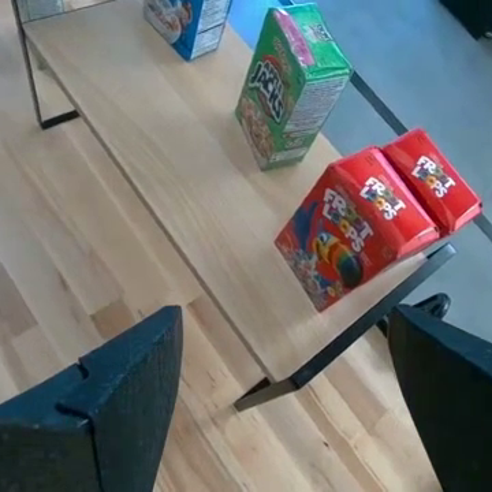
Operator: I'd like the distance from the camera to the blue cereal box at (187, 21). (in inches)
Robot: 16.2 inches
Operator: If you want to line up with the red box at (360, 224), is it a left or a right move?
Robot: right
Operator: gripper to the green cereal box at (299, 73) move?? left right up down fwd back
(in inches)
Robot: right 1.0 inches; up 2.4 inches; forward 9.7 inches
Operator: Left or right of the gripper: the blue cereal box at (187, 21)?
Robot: left
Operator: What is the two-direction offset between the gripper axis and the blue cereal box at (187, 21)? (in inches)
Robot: left 2.7 inches; up 4.3 inches
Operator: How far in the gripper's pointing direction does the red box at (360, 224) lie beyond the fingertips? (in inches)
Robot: 7.0 inches
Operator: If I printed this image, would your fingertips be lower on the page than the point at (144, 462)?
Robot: no
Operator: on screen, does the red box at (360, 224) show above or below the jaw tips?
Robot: above
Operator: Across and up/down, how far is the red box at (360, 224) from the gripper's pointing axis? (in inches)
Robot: right 2.4 inches; down 1.2 inches
